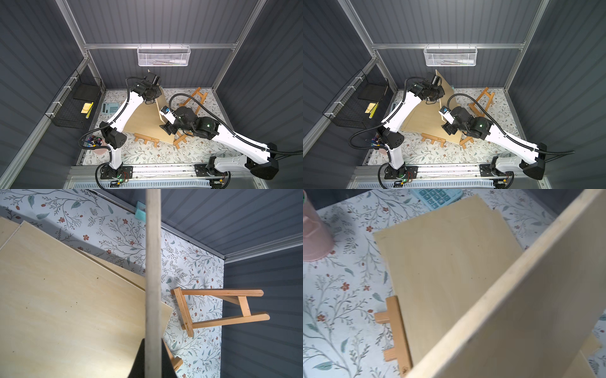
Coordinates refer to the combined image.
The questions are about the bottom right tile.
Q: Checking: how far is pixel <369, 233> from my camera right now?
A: ~507 millimeters
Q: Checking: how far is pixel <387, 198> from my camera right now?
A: ~579 millimeters
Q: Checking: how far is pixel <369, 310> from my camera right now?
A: ~404 millimeters
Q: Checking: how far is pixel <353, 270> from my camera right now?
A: ~449 millimeters
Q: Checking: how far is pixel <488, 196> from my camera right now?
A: ~625 millimeters
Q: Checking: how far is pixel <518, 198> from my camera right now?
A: ~632 millimeters
